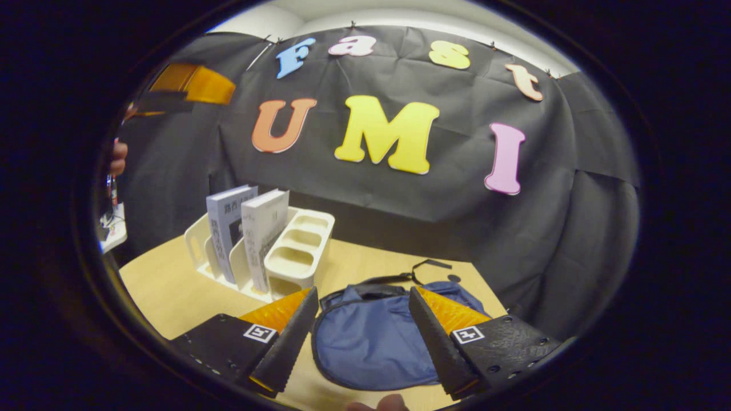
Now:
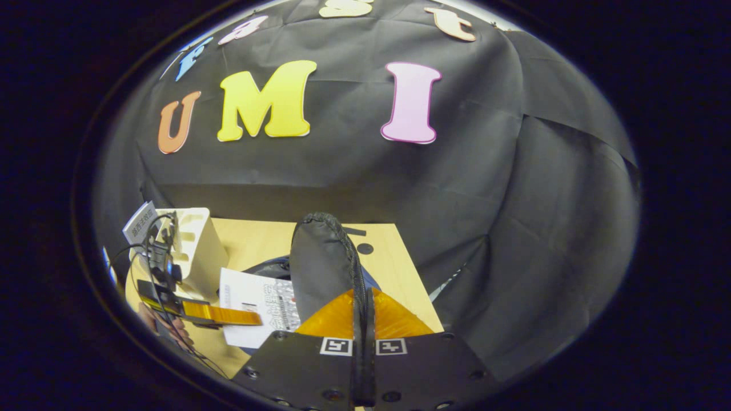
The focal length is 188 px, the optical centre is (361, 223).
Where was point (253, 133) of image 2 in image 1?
[376, 160]
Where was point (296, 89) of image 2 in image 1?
[422, 131]
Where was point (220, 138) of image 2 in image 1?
[337, 155]
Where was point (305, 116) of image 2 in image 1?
[427, 156]
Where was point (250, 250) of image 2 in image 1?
[348, 269]
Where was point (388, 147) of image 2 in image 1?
[486, 195]
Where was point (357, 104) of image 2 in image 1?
[468, 155]
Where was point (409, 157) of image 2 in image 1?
[499, 205]
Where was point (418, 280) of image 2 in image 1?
[499, 306]
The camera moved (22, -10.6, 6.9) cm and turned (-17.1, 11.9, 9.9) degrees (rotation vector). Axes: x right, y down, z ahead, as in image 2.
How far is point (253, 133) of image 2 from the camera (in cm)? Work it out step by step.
In image 1: (376, 160)
Lens distortion: too large to triangulate
Estimated depth ~ 48.0 cm
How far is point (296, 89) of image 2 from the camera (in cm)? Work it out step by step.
In image 1: (422, 131)
Lens distortion: too large to triangulate
Estimated depth ~ 40.1 cm
